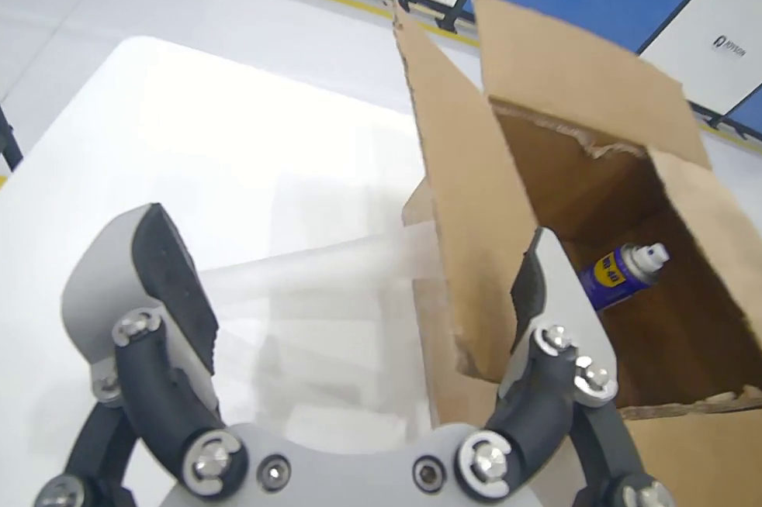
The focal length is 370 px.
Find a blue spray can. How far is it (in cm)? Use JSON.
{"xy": [623, 270], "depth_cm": 33.2}
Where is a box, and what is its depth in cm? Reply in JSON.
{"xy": [592, 75], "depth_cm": 35.2}
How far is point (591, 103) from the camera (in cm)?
33.7
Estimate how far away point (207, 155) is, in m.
0.384
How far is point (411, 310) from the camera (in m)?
0.349
